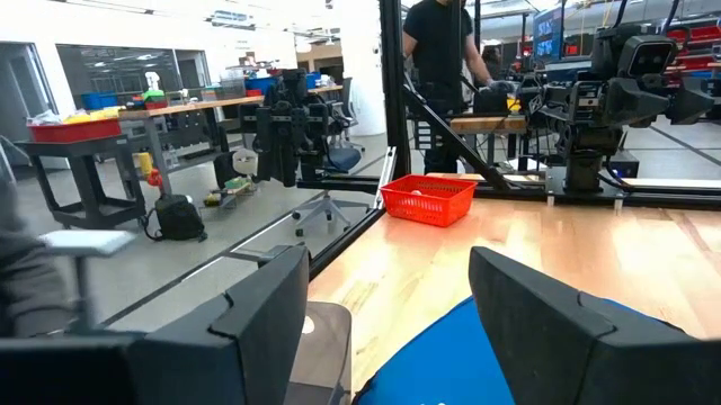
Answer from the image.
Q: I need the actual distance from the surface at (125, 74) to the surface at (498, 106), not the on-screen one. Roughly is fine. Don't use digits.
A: four hundred eighty-two centimetres
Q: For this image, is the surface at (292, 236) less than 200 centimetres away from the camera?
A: no
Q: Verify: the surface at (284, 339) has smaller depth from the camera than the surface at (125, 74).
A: yes
